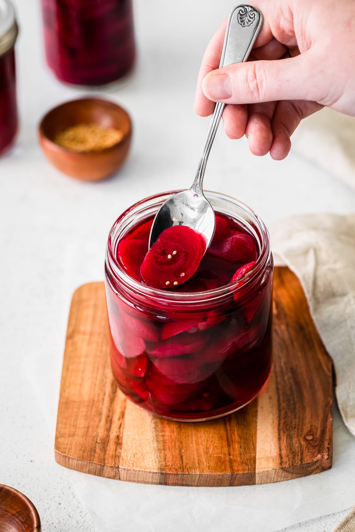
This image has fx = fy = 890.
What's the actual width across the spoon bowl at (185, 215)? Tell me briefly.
Approximately 3.3 centimetres.

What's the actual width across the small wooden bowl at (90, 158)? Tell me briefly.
Approximately 6.8 centimetres.

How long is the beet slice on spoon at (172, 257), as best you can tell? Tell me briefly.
Roughly 3.6 centimetres.

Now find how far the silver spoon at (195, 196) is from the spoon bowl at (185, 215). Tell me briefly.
Straight line: 1.2 centimetres.

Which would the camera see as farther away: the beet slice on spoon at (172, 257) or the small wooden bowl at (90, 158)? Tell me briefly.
The small wooden bowl is the farther one.

